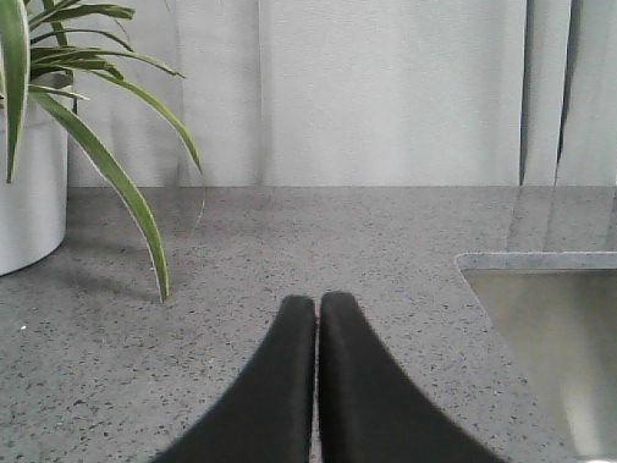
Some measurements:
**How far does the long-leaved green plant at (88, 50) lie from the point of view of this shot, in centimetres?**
Around 46.8 cm

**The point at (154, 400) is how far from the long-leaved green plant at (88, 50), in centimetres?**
Around 28.6 cm

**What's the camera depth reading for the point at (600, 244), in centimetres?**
Around 52.1 cm

